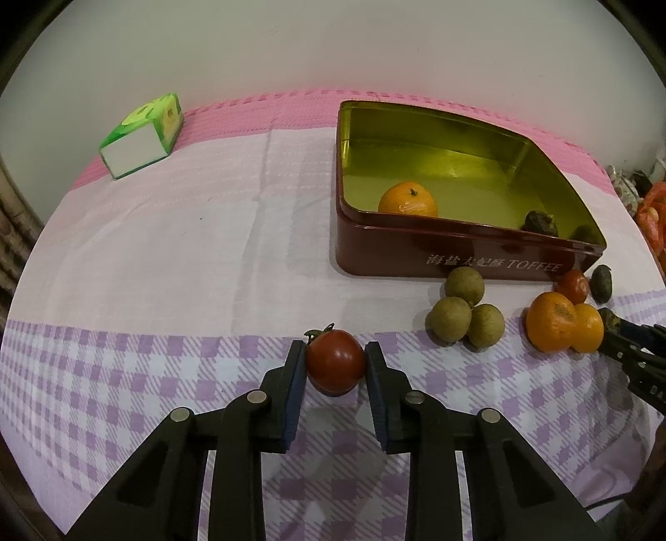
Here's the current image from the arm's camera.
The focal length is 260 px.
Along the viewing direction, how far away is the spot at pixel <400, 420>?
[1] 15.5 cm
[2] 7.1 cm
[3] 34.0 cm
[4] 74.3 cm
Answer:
2
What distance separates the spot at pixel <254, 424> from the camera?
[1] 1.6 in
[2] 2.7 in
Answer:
2
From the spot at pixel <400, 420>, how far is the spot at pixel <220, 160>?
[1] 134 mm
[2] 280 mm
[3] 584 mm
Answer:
2
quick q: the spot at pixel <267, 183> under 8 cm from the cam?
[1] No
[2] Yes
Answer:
1
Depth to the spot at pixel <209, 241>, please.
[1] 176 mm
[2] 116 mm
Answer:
1
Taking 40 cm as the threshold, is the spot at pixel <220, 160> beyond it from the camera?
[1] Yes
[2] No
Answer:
2
